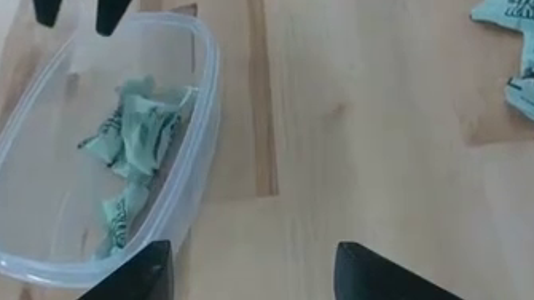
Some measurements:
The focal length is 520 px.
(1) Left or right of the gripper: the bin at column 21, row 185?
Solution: Left.
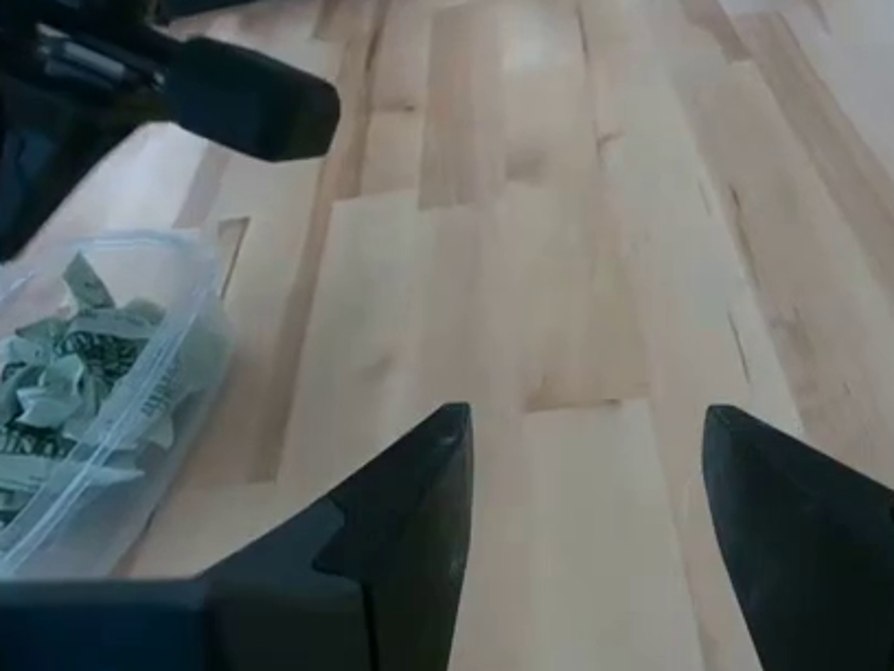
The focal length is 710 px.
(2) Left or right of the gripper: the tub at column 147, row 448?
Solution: Left.
